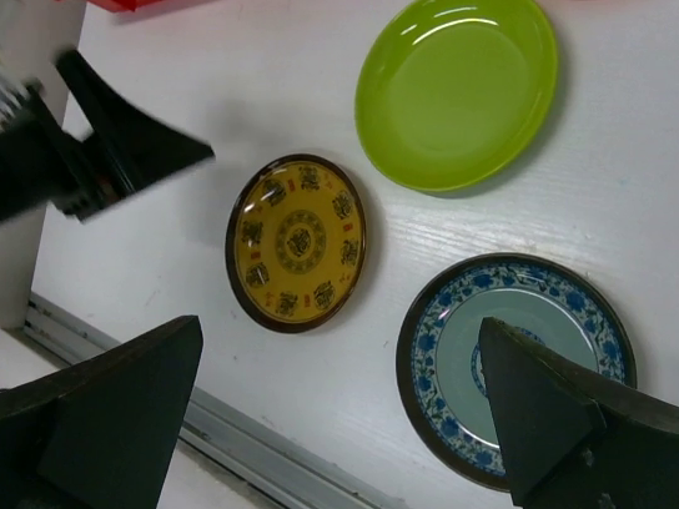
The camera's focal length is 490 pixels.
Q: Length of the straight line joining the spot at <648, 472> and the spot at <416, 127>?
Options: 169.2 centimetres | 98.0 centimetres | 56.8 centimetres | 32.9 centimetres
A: 32.9 centimetres
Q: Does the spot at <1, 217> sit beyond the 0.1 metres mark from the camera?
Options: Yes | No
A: Yes
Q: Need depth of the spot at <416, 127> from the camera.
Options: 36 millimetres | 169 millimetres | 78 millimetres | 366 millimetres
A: 366 millimetres
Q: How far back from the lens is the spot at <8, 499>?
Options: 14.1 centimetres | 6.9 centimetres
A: 6.9 centimetres
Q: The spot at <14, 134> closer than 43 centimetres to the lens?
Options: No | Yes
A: Yes
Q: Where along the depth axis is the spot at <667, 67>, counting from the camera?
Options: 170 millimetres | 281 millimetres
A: 281 millimetres
